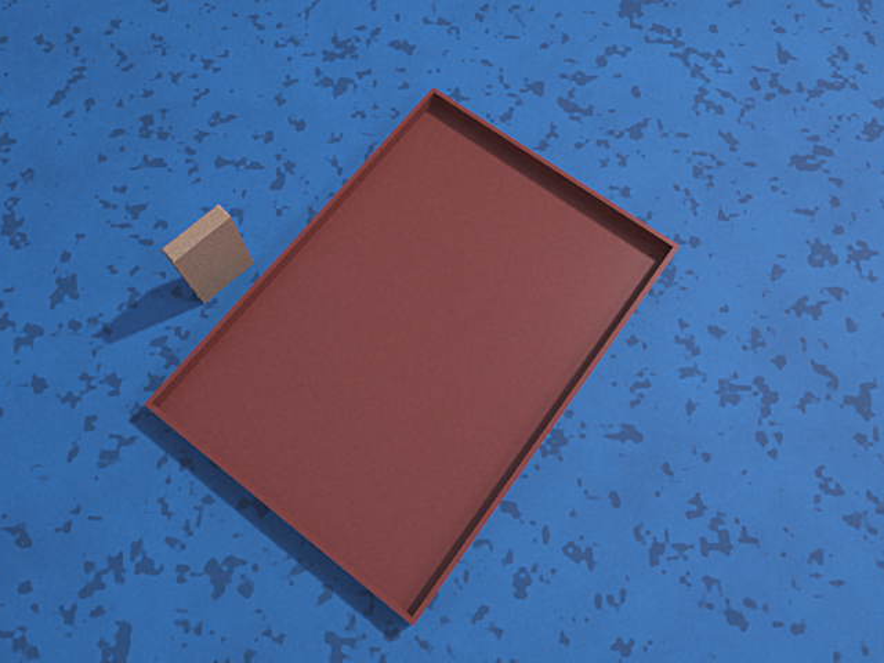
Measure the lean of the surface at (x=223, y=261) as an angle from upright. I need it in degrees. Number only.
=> 0
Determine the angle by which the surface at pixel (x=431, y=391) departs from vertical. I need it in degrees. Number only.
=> 90
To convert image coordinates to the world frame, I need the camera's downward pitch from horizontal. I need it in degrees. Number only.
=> 71
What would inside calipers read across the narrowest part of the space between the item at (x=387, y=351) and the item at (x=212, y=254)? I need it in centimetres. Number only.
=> 1.3
